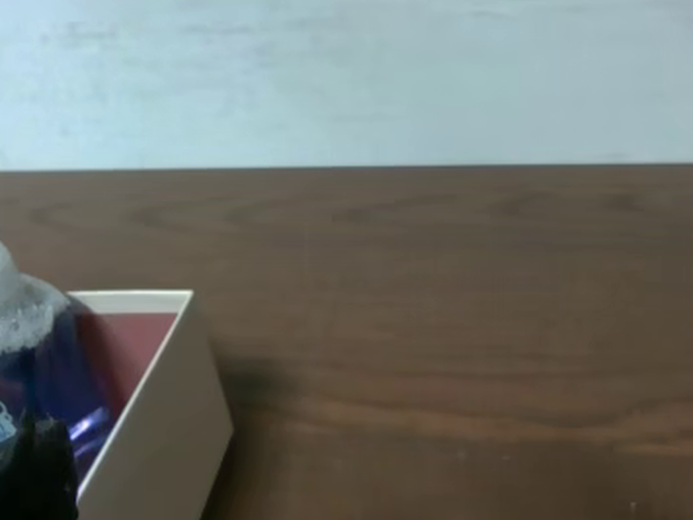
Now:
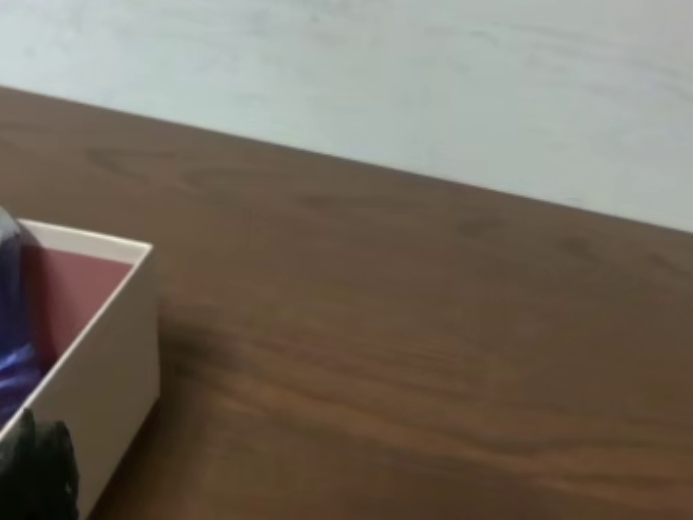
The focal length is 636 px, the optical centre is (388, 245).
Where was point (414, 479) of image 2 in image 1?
[494, 470]
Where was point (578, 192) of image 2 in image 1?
[616, 148]
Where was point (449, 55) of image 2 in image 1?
[455, 42]
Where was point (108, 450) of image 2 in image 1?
[191, 493]
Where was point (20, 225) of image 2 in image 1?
[70, 298]
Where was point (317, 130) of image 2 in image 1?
[343, 144]
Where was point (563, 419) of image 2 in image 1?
[637, 381]
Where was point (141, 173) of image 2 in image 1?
[185, 223]
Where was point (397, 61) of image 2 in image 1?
[404, 60]
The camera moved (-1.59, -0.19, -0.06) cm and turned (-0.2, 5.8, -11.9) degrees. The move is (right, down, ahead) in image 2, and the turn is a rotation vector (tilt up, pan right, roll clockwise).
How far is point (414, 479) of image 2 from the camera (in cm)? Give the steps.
In image 1: (494, 470)
Lens distortion: small
Without the rotation = (494, 470) rotated by (0.2, -5.8, 11.9) degrees = (381, 476)
Shift in x = 381 - 414 = -33 px
Pixels from centre = 381 - 388 = -7 px
Depth = (focal length · move right - pixels from centre · move ahead) / shift = (636 · (-1.59) - (-7) · (-0.06)) / (-33) = (-1011.24 - 0.42) / (-33) = -1011.66 / (-33) = 30.7 cm
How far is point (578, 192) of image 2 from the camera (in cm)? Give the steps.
In image 1: (616, 148)
Lens distortion: small
Without the rotation = (616, 148) rotated by (0.2, -5.8, 11.9) degrees = (561, 190)
Shift in x = 561 - 578 = -17 px
Pixels from centre = 561 - 388 = 173 px
Depth = (focal length · move right - pixels from centre · move ahead) / shift = (636 · (-1.59) - 173 · (-0.06)) / (-17) = (-1011.24 - (-10.38)) / (-17) = -1000.86 / (-17) = 58.9 cm
